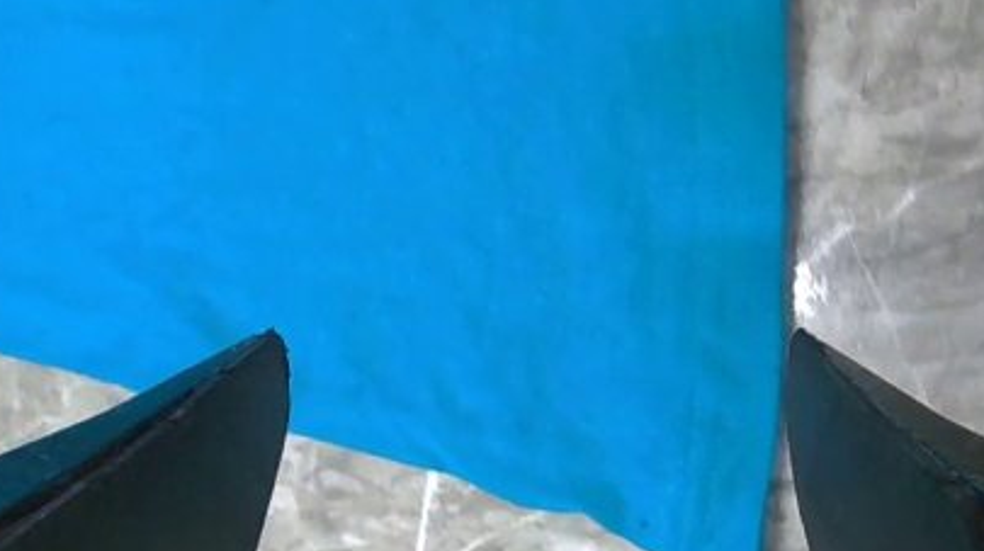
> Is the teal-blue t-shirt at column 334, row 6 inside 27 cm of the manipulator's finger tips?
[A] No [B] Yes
[B] Yes
